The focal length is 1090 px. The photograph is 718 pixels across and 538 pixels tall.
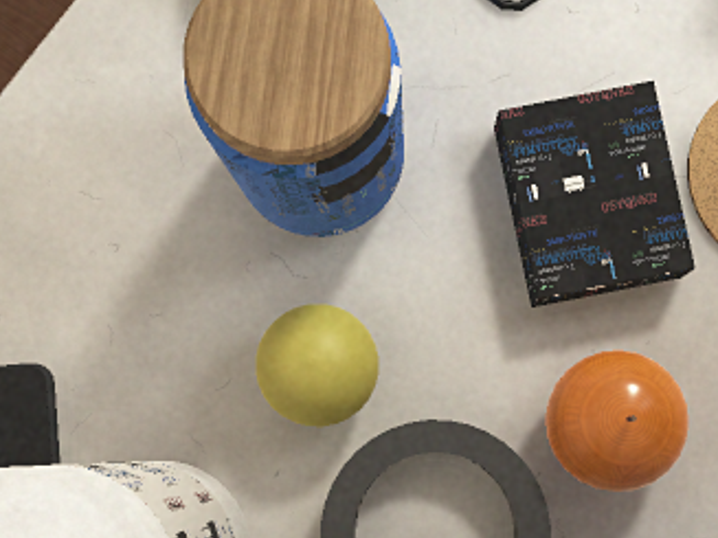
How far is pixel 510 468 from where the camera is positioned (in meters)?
0.495

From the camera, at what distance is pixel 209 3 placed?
41.5 centimetres

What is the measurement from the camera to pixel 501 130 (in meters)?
0.518

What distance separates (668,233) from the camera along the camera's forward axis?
1.651 ft

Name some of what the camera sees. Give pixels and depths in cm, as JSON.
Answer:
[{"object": "box", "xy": [593, 194], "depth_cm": 50.8}, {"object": "ball", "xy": [317, 365], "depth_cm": 47.5}]

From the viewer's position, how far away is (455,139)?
1.794 feet

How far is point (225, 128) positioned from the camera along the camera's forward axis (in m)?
0.407
